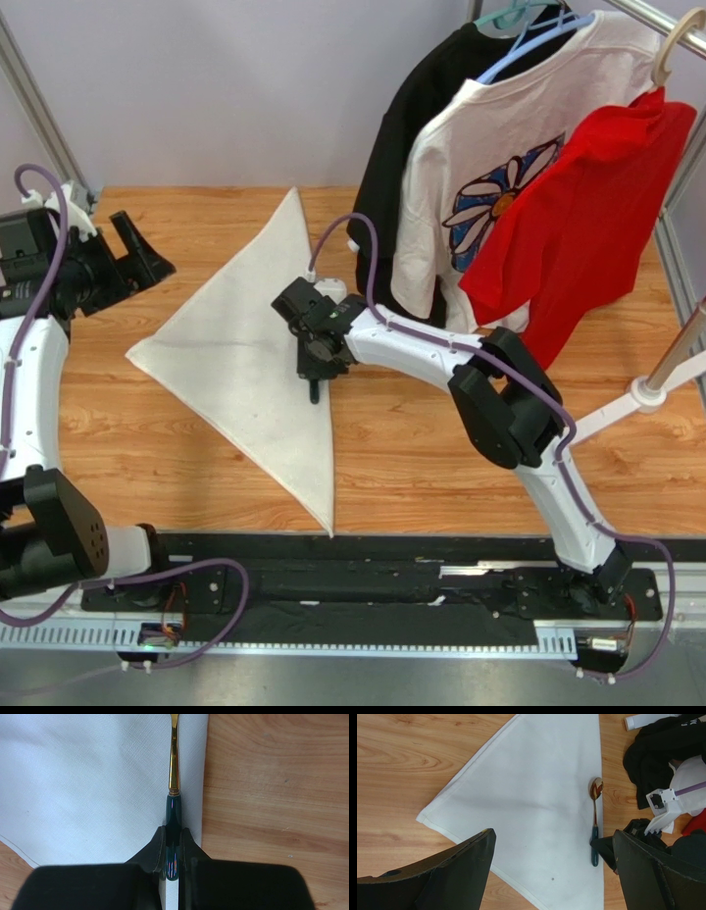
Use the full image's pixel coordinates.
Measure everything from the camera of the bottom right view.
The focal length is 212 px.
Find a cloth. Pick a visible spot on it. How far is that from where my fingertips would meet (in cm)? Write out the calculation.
Where the fingertips would meet: pixel (553, 834), depth ≈ 14.9 cm
Cloth: pixel (539, 786), depth ≈ 39.3 cm
Ahead = object depth - fingertip depth = 39.3 - 14.9 = 24.4 cm
Right of the fingertips ≈ -2.7 cm
Down from the fingertips ≈ -5.9 cm
Total distance = √(ahead² + right² + down²) = √(24.4² + (-2.7)² + (-5.9)²) = 25.2 cm
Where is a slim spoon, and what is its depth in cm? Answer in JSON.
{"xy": [594, 821], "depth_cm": 45.2}
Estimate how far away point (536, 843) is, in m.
0.390
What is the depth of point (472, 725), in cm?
33.8
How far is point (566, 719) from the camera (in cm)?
42.0
